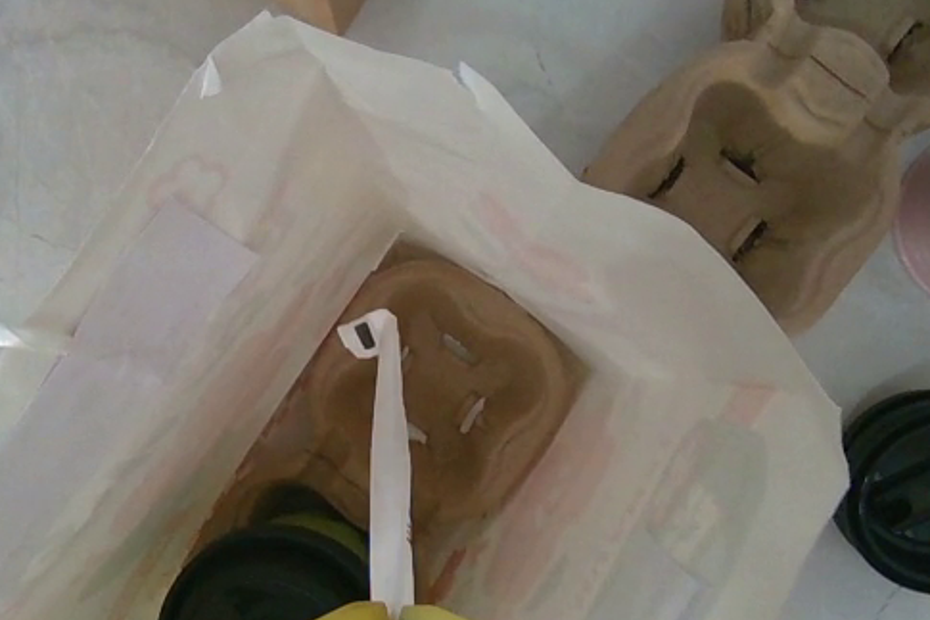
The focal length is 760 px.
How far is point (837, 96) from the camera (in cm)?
28.8
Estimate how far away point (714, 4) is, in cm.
37.5
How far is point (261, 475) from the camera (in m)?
0.352
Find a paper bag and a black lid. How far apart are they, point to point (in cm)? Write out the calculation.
Paper bag: at (645, 553), depth ≈ 16.3 cm
Black lid: at (921, 513), depth ≈ 34.9 cm
Offset across the image ≈ 19.7 cm
Depth offset = 34.9 − 16.3 = 18.6 cm
Distance = √(offset across the image² + depth offset²) = √(19.7² + 18.6²) = 27.1 cm
